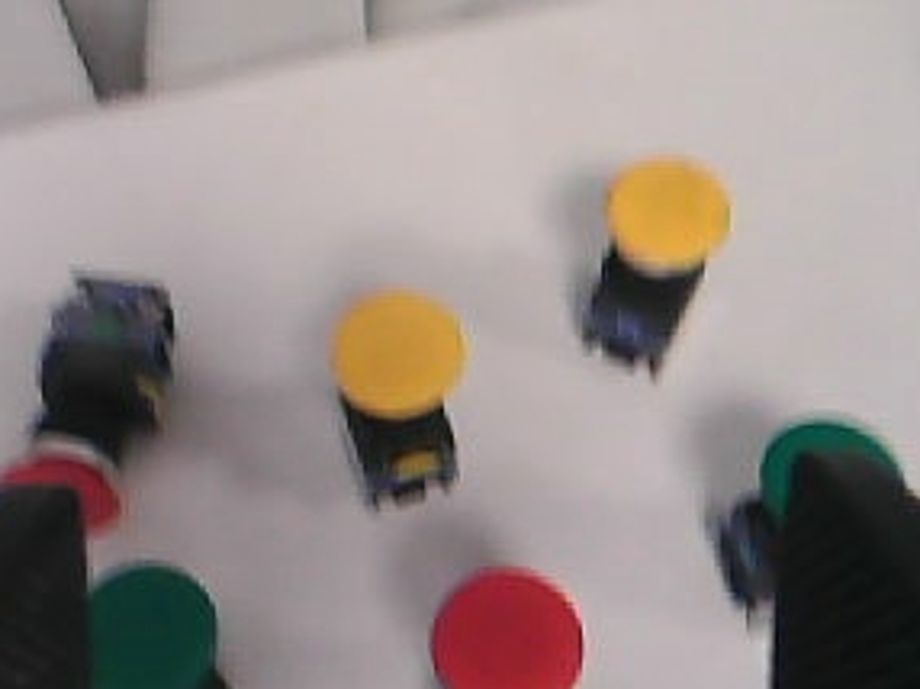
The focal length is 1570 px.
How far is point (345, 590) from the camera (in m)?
0.484
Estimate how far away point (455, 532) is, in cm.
49.6
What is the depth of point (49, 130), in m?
0.584
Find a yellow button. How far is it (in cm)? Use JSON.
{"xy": [397, 352], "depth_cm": 44.6}
